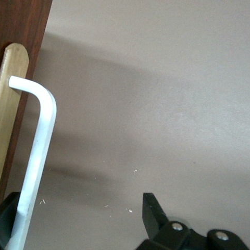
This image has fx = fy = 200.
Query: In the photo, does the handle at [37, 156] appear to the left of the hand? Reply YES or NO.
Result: YES
